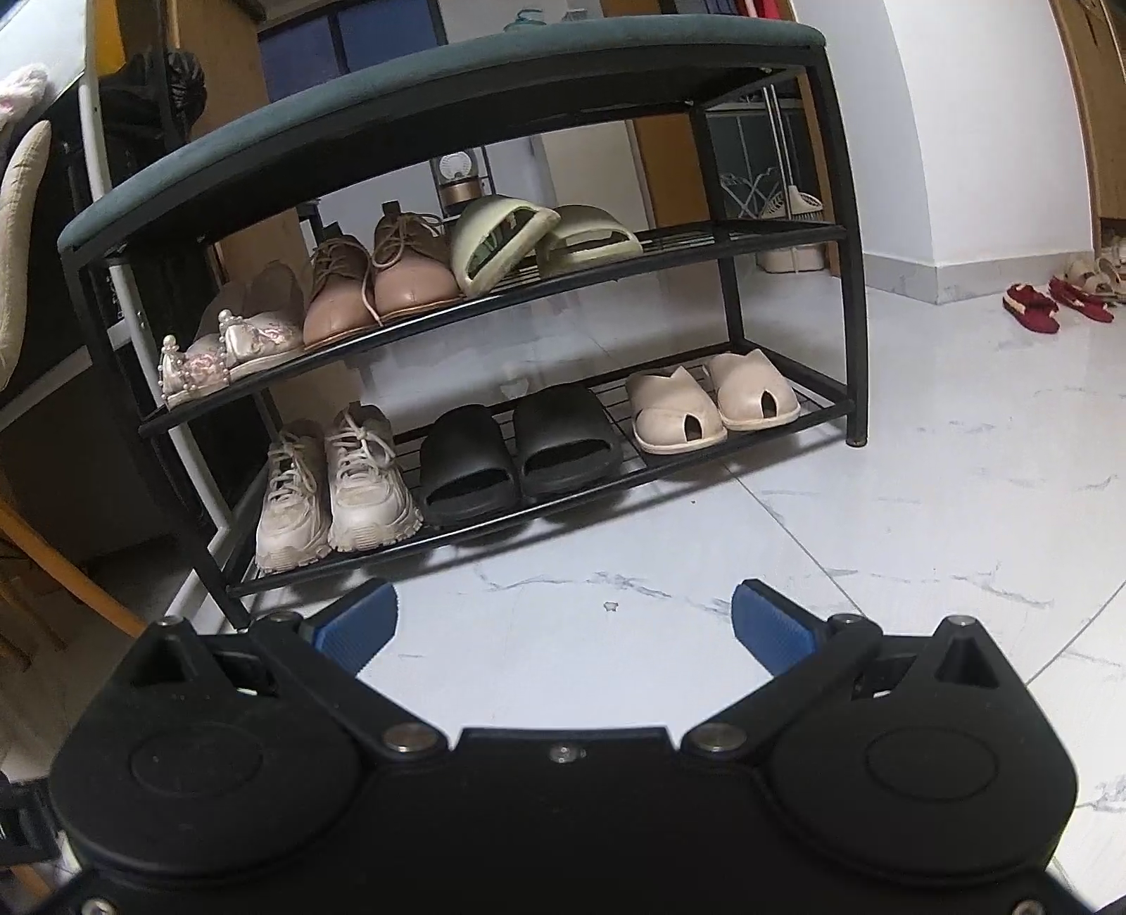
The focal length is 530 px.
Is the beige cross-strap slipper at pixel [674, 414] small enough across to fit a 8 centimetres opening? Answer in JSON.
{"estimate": false}
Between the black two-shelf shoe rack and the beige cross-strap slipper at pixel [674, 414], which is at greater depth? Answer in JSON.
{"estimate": "beige cross-strap slipper"}
